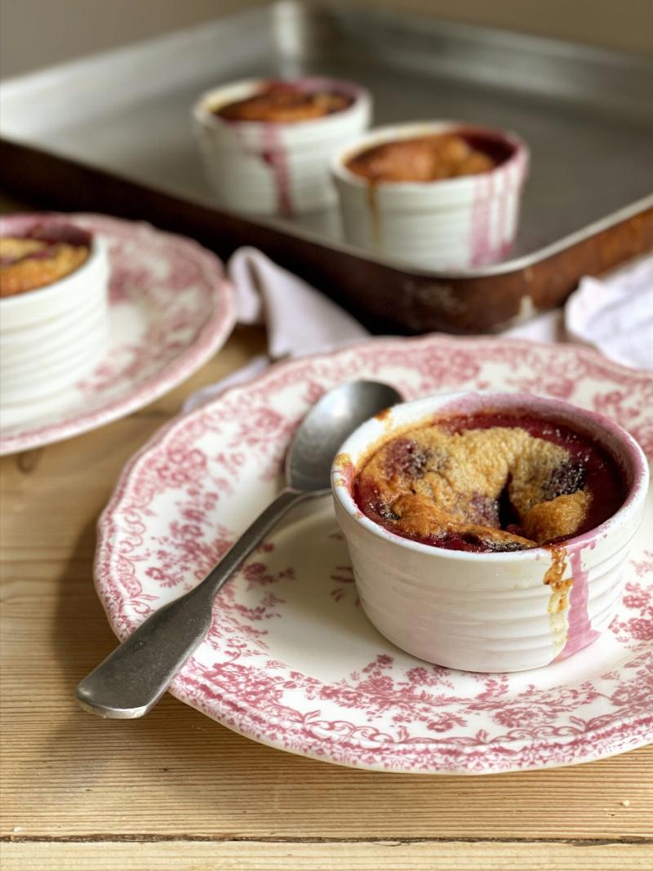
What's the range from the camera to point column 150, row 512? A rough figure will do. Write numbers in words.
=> fifty-four centimetres
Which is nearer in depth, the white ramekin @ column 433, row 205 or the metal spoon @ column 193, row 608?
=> the metal spoon
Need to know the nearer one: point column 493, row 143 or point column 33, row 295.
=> point column 33, row 295
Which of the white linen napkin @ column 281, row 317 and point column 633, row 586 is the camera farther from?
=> the white linen napkin @ column 281, row 317
